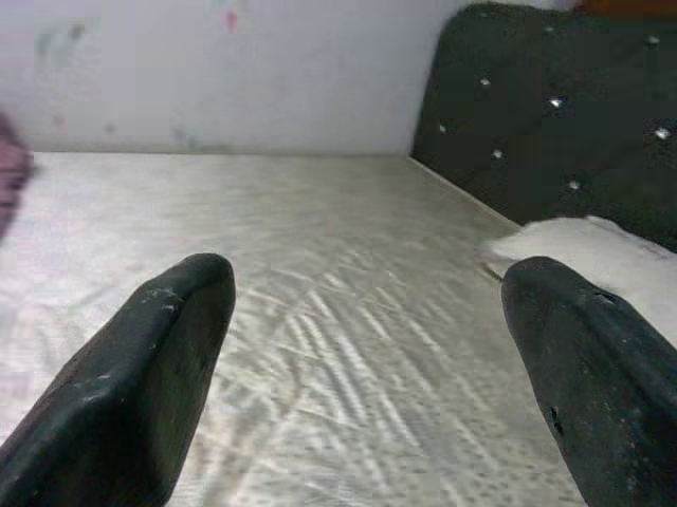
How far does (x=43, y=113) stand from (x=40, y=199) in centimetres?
33.1

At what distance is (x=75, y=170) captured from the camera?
40.79 inches

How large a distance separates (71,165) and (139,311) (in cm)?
120.0

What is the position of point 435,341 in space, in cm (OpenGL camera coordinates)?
(15.8, -14.6, -71.9)

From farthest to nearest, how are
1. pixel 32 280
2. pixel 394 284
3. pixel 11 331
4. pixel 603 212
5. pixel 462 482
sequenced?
pixel 603 212 → pixel 394 284 → pixel 32 280 → pixel 11 331 → pixel 462 482

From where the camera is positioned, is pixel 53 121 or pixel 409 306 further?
pixel 53 121

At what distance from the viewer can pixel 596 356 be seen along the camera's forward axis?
69 mm

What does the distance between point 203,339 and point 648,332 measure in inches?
3.09

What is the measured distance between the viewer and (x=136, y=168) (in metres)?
1.113

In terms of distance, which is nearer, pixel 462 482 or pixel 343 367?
pixel 462 482

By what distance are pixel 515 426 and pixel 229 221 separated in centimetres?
68.3

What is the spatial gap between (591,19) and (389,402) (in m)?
1.025

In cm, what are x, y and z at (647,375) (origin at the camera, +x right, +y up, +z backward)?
(4.4, -1.7, -6.1)

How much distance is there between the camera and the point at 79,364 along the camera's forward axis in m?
0.062

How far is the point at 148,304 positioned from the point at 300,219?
3.141 feet

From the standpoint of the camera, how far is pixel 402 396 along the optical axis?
60.3cm

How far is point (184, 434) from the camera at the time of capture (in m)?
0.078

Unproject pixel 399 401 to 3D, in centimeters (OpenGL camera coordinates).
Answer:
(8.1, -20.5, -59.5)

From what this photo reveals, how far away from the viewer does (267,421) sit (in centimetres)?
53.3

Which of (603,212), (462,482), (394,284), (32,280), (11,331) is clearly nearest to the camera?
(462,482)

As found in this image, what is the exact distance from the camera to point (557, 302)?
0.265 ft

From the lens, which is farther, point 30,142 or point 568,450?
point 30,142

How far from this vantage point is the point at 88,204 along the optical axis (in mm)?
909
